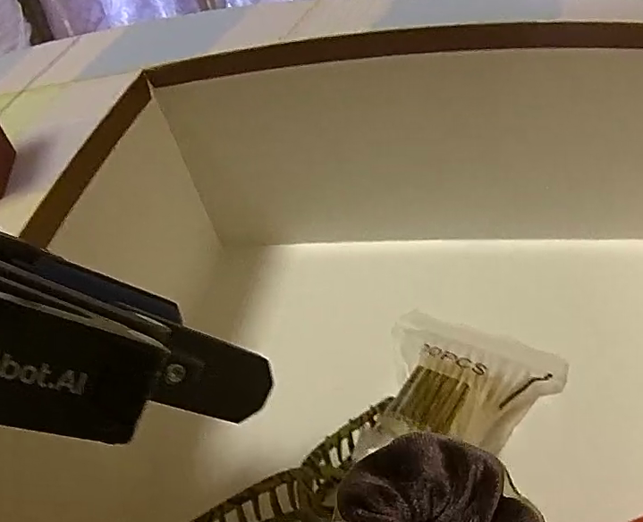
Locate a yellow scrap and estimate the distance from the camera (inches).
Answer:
no yellow scrap in view
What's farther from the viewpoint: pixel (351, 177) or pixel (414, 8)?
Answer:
pixel (414, 8)
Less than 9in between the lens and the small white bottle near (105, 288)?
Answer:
not in frame
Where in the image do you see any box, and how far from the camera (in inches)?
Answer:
(445, 157), 11.9in
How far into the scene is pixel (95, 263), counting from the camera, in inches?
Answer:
10.2
